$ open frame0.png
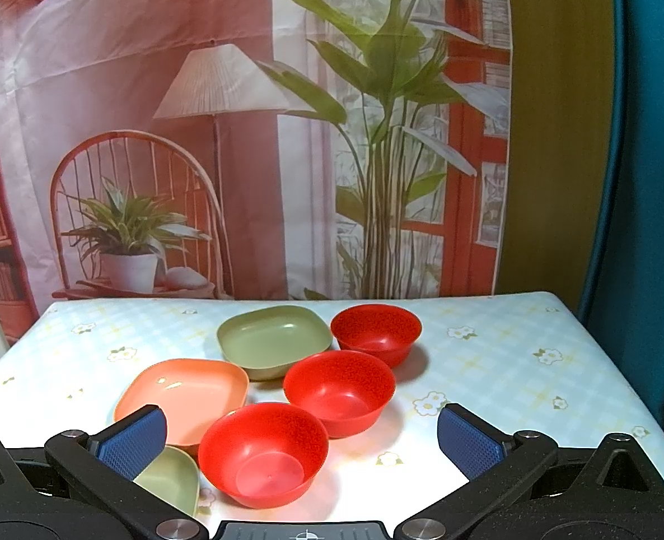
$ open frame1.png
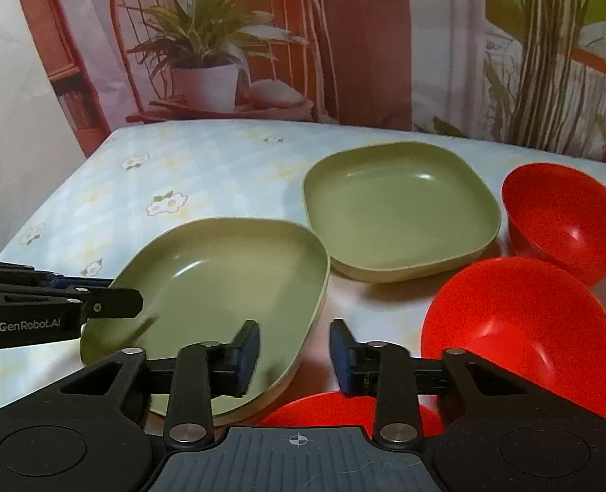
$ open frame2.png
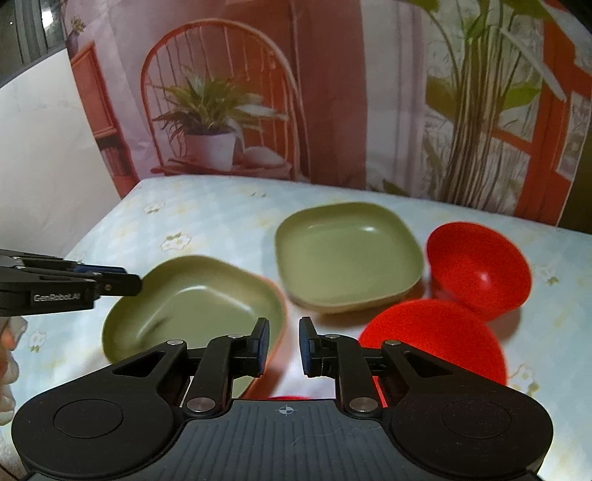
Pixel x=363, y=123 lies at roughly 402 millimetres from the camera.
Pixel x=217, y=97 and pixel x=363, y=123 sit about 284 millimetres from each other.
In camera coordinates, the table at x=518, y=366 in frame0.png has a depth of 513 millimetres.
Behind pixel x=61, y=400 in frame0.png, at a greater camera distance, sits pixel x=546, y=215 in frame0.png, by 268 millimetres.
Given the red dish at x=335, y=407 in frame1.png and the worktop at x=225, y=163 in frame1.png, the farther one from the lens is the worktop.
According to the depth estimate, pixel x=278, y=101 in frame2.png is 431 millimetres from the camera.
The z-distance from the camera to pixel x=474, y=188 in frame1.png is 269 millimetres.
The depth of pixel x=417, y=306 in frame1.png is 231 millimetres.
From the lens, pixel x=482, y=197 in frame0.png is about 688 millimetres away.
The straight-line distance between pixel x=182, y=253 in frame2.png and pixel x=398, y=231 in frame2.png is 269 millimetres.
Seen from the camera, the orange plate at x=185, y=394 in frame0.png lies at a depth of 469 millimetres.
